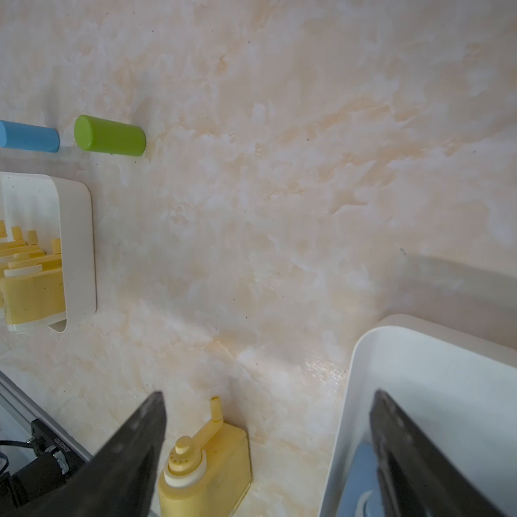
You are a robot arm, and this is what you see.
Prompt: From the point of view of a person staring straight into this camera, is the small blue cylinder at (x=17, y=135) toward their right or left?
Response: Right.

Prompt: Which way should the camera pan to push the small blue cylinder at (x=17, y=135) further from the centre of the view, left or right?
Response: Right.

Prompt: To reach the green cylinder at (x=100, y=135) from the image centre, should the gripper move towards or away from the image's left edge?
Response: Towards.

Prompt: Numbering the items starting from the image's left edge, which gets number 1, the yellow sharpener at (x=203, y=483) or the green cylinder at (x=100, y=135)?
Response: The green cylinder.

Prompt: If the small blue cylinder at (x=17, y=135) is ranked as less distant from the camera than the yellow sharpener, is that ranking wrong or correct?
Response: Wrong.

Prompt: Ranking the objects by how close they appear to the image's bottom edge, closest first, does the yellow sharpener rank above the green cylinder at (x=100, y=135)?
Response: Yes.

